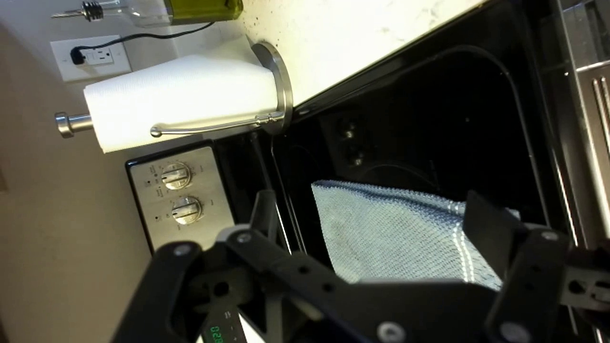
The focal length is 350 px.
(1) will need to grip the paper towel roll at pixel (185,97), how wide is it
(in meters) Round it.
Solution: Looks like 0.12 m.
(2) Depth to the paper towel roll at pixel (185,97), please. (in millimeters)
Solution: Maybe 548 mm.
